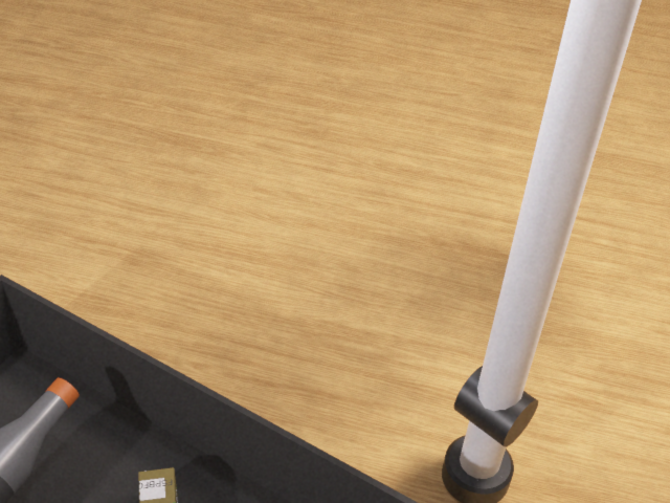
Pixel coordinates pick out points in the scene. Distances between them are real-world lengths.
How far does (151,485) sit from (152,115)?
699mm

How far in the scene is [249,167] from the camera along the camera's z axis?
1402 millimetres

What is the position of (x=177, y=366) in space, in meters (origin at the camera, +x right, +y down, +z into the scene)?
(-0.191, 0.139, 1.131)

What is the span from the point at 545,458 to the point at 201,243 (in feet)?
1.761

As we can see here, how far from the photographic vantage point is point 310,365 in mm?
1142

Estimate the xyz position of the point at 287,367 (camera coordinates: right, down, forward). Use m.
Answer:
(-0.058, 0.141, 1.138)

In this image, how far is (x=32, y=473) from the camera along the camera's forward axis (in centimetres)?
101.5

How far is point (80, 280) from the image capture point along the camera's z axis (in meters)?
1.223

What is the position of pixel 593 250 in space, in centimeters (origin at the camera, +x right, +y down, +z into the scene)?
(36.2, -0.1, 130.9)

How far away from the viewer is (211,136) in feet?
4.755

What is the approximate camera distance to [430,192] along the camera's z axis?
54.39 inches

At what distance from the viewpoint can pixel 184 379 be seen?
0.969 metres

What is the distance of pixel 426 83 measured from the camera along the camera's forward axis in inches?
62.22

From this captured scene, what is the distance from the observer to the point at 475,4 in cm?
177.3
